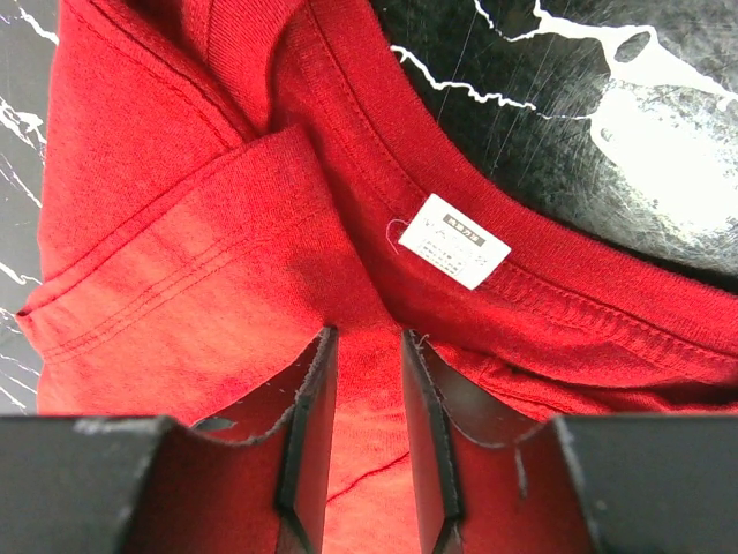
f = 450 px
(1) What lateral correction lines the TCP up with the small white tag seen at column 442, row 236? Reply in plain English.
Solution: Just about 0.8 inches to the right.
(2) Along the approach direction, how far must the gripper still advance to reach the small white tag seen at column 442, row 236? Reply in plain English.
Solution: Approximately 0.3 inches.
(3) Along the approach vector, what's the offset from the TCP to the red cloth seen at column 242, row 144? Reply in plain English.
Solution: 1.1 inches forward.
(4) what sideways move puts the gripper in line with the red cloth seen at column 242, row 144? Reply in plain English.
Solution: That's 1.4 inches to the left.
